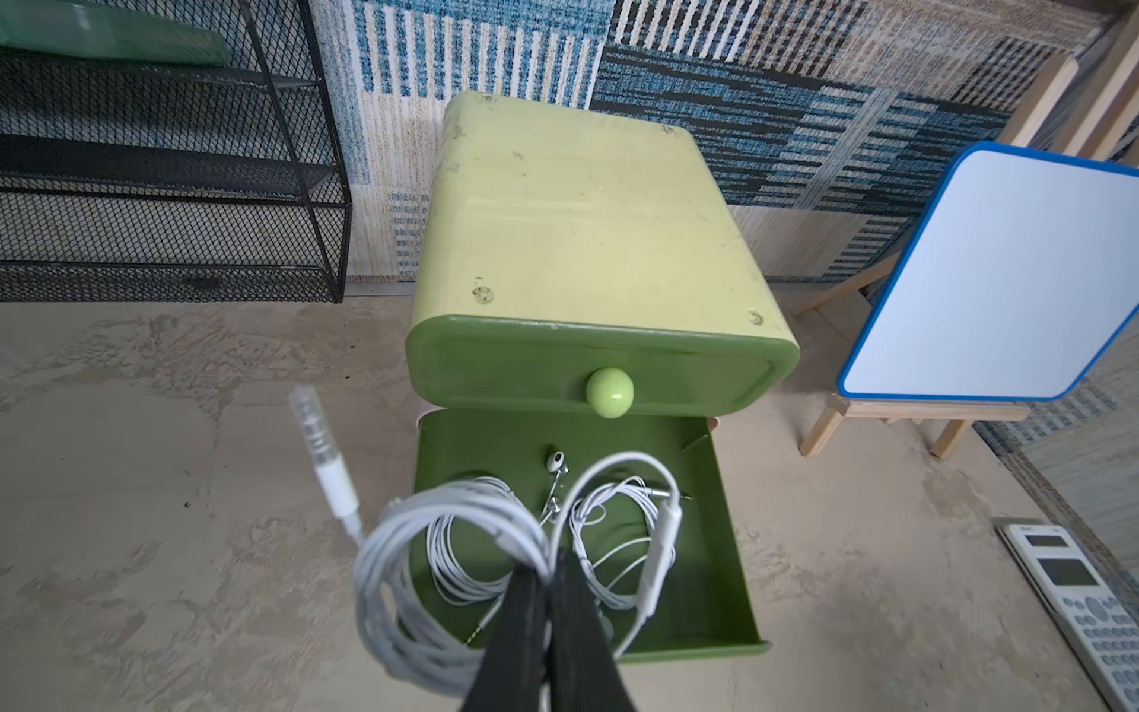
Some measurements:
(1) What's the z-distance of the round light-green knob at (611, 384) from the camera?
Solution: 18.9 cm
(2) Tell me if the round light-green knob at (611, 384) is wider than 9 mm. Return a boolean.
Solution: true
